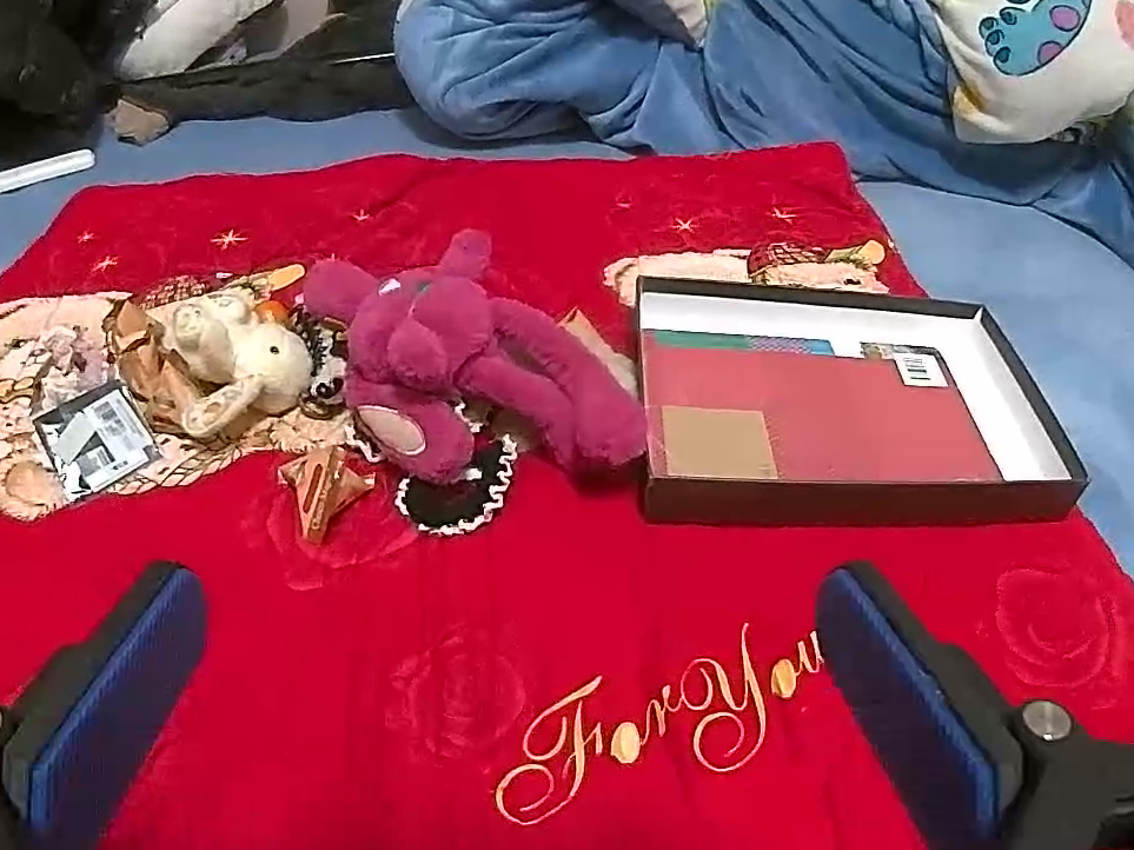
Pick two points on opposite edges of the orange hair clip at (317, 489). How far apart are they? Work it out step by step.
Real size: about 4.2 cm
Edge pixels: (289, 461), (342, 514)
Apparent size = sqrt((342 - 289)^2 + (514 - 461)^2) = 75 px
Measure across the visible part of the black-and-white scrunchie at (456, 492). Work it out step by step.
Real size: about 6.7 cm
Edge pixels: (407, 520), (515, 467)
Apparent size = sqrt((515 - 407)^2 + (520 - 467)^2) = 120 px
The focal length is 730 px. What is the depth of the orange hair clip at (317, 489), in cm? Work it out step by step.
Depth = focal length * real size / apparent size = 730 * 4.2 / 75 = 40.9 cm
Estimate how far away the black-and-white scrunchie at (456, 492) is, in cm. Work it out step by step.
Depth = focal length * real size / apparent size = 730 * 6.7 / 120 = 40.8 cm
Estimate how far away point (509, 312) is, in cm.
44.1
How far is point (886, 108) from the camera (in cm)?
81.8
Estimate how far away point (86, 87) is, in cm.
82.6
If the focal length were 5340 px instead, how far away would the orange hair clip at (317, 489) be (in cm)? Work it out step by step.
Depth = focal length * real size / apparent size = 5340 * 4.2 / 75 = 299.0 cm
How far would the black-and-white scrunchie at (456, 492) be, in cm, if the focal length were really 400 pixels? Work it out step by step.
Depth = focal length * real size / apparent size = 400 * 6.7 / 120 = 22.3 cm
